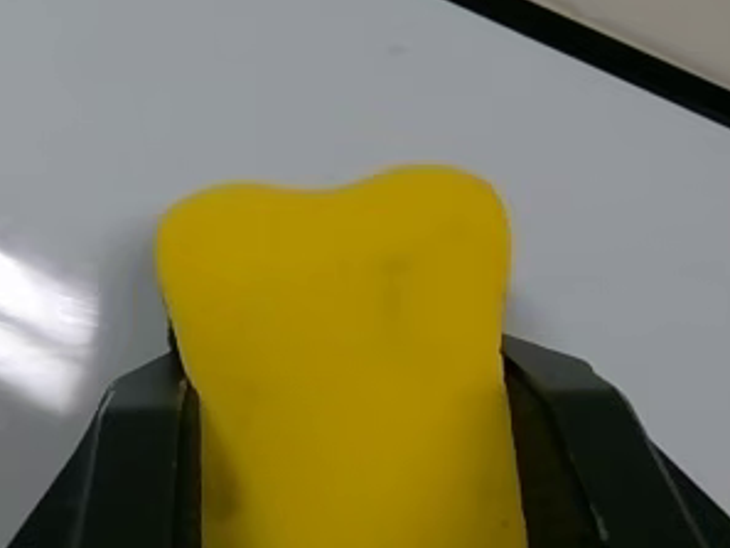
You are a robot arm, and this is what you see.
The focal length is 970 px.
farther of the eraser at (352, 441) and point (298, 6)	Point (298, 6).
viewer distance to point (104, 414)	8.1 centimeters.
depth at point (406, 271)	9.5 centimeters.
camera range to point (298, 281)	9.4 centimeters.
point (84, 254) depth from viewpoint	10.8 centimeters.
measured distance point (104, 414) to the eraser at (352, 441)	2.2 centimeters.
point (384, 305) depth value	9.4 centimeters.
